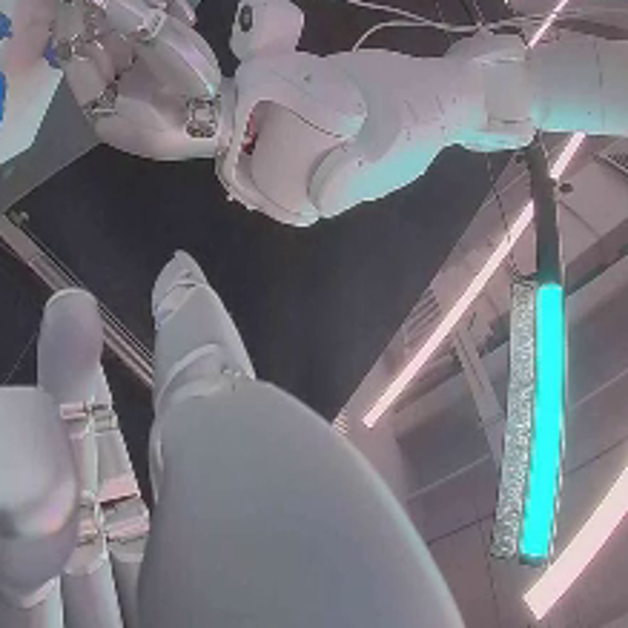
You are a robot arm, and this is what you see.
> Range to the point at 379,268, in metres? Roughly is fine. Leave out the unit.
1.5
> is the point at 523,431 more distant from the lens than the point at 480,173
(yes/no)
No.
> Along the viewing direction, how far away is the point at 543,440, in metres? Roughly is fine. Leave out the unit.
0.6
